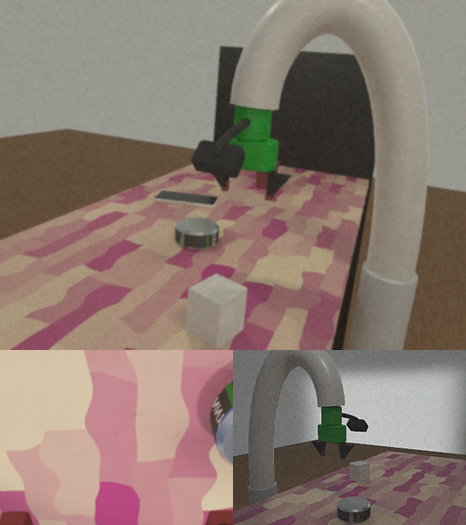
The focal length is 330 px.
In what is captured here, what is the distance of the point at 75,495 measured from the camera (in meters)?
0.34

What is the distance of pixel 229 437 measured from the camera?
0.23 metres

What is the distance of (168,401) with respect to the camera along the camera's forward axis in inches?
9.85

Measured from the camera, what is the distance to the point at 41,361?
22.9cm

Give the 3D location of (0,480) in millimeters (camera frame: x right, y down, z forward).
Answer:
(-111, 41, 322)

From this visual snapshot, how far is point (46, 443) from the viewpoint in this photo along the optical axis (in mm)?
285

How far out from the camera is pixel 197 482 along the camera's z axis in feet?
1.05

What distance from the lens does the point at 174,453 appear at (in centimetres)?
29.0

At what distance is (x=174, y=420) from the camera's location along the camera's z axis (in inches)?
10.36

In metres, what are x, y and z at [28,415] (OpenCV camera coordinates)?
(-0.070, -0.017, 0.264)

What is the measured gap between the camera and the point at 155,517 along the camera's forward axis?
0.36 meters
